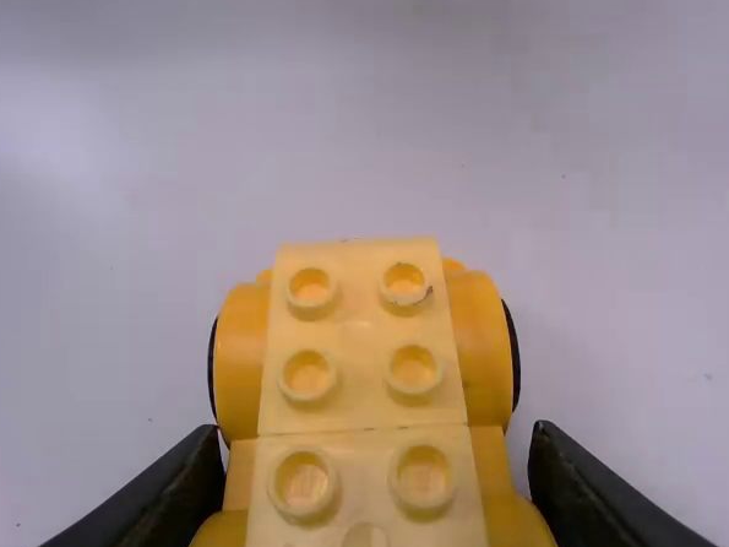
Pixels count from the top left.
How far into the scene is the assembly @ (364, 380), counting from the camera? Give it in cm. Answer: That's 7.2 centimetres.
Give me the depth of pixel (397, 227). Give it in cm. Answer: 14.8 centimetres, roughly.
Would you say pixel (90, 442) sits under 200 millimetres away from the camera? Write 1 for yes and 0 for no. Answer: 1
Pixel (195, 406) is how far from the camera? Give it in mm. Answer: Roughly 115 millimetres.
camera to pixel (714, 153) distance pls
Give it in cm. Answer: Its depth is about 16.3 centimetres.
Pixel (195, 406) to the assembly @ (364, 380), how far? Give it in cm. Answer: Approximately 6.1 centimetres.
